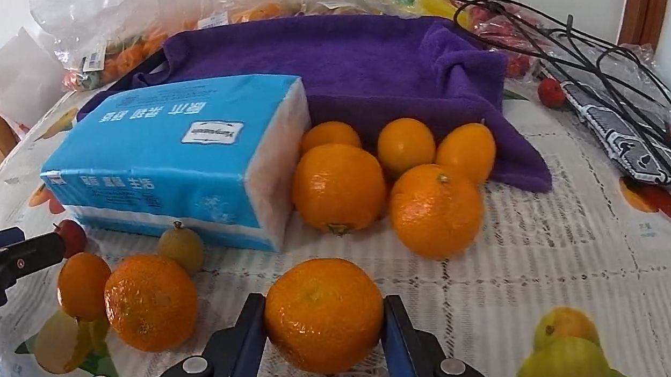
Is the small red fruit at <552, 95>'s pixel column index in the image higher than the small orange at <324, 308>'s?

yes

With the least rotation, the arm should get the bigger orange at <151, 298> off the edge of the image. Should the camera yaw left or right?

right

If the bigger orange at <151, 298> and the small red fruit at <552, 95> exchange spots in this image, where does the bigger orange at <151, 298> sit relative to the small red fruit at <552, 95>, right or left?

right

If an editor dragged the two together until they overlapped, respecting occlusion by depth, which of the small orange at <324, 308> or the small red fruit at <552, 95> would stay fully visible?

the small orange

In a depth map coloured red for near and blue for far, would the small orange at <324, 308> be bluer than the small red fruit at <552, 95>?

no

